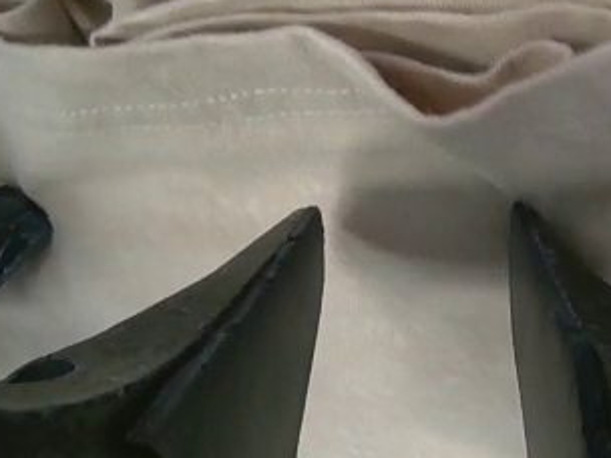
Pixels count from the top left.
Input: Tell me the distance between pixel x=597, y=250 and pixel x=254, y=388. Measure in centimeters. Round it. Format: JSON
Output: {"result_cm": 6}
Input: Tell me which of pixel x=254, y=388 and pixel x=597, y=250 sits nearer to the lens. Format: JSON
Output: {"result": "pixel x=254, y=388"}
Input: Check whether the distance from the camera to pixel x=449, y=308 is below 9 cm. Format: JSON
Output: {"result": false}
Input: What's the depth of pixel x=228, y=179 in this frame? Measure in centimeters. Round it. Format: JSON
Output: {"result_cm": 17}
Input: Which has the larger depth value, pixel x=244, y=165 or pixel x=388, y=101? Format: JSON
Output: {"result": "pixel x=244, y=165"}
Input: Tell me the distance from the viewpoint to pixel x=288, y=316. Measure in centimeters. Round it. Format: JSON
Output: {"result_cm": 12}
